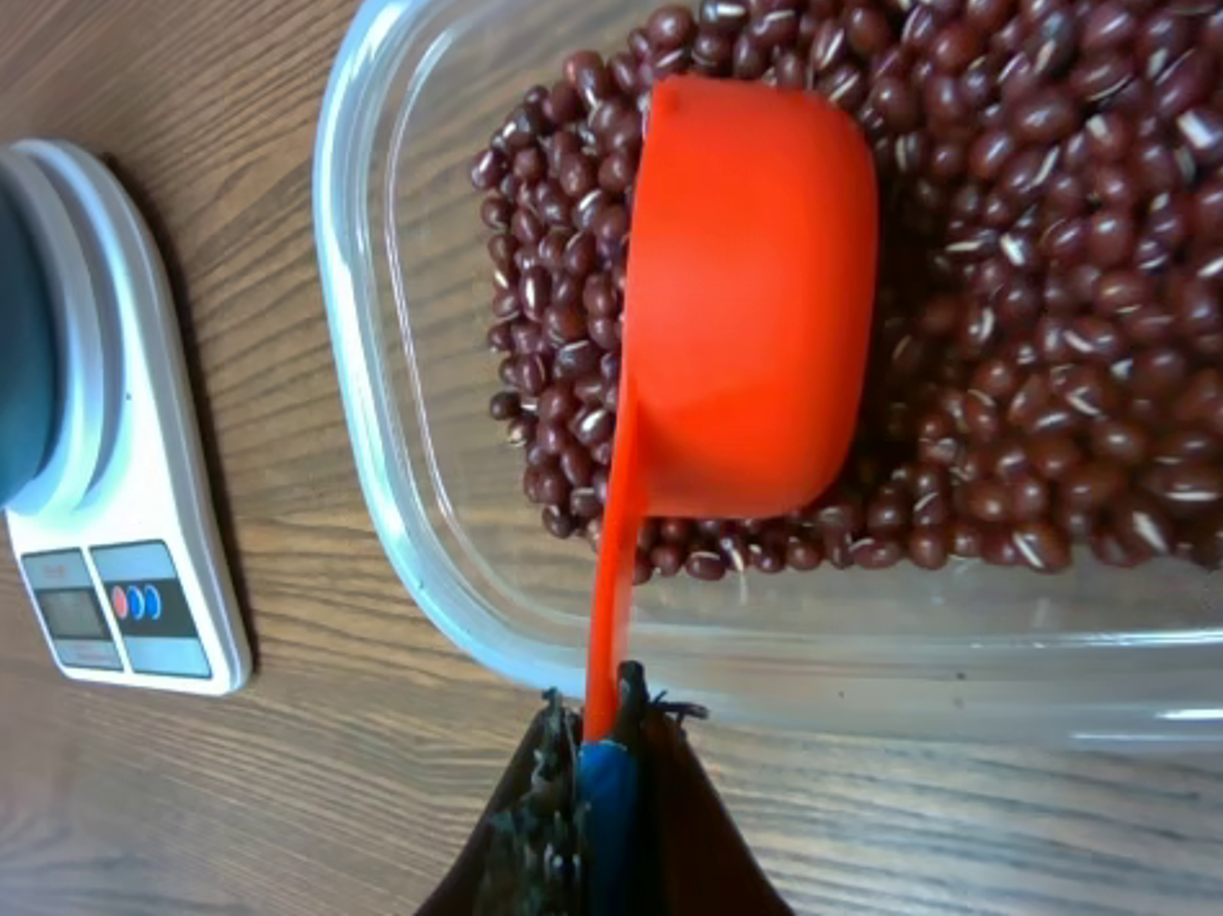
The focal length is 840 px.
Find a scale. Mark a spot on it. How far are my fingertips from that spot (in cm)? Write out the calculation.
Where the fingertips would meet: at (628, 756), depth: about 9.5 cm
Scale: at (112, 525), depth: about 32.0 cm
Forward = object depth - fingertip depth = 32.0 - 9.5 = 22.5 cm
Right of the fingertips: about -19.9 cm
Down from the fingertips: about -0.5 cm
Total distance = sqrt(forward^2 + right^2 + down^2) = sqrt(22.5^2 + (-19.9)^2 + (-0.5)^2) = 30.0 cm
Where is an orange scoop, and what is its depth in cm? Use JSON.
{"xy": [754, 207], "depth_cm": 10.2}
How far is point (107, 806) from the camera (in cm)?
41.7
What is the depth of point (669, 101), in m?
0.108
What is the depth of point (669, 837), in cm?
6.4
